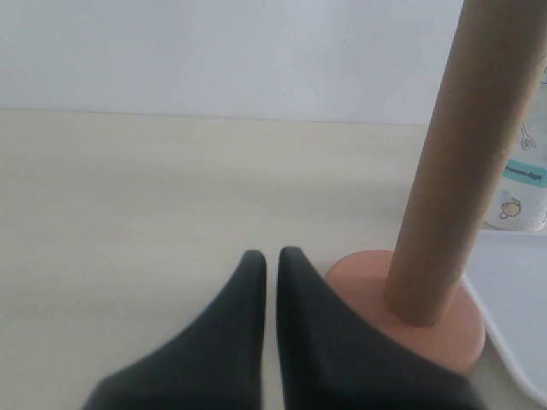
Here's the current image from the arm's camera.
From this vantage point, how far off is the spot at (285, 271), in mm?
approx. 102 millimetres
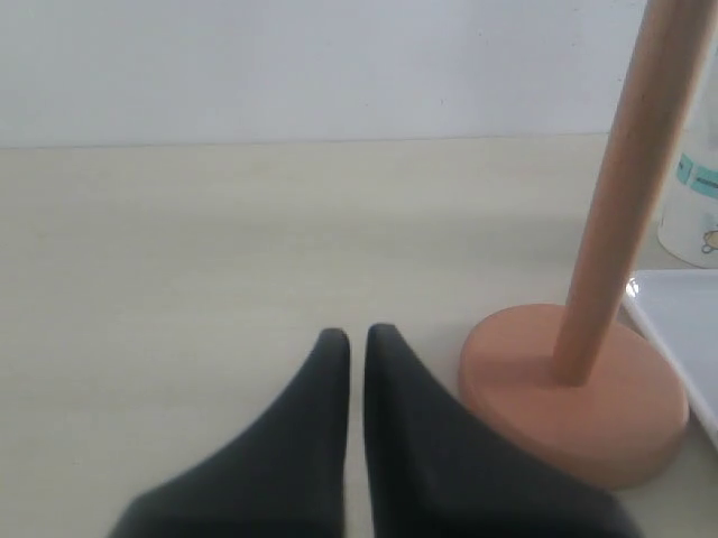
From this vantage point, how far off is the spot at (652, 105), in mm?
approx. 223 millimetres
